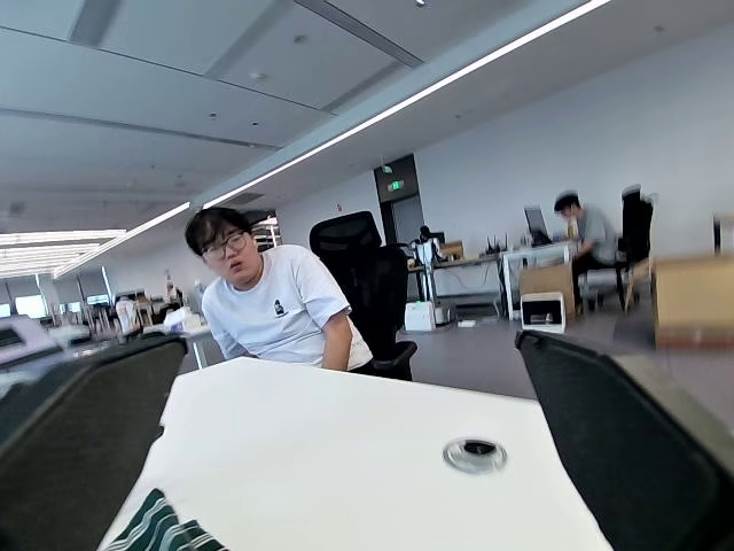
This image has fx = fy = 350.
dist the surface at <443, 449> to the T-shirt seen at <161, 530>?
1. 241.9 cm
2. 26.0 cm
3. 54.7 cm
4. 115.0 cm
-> 2
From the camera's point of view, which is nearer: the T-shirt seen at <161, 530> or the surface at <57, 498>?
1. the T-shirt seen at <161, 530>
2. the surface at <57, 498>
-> 2
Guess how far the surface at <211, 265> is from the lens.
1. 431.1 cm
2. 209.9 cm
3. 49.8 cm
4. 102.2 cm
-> 4
